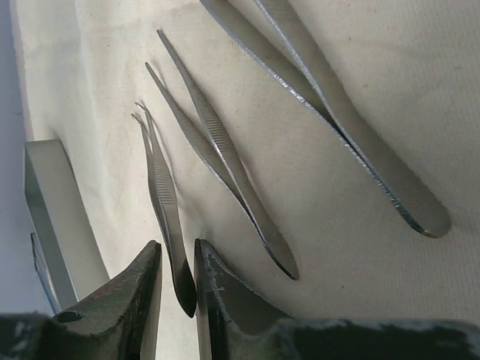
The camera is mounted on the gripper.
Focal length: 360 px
To center on the cloth seen at (430, 56), the arm must translate right.
Straight-line range from the fingertips to the tweezers seen at (214, 148): 5 centimeters.
Looking through the camera, the cloth seen at (430, 56) is about 6 centimeters away.
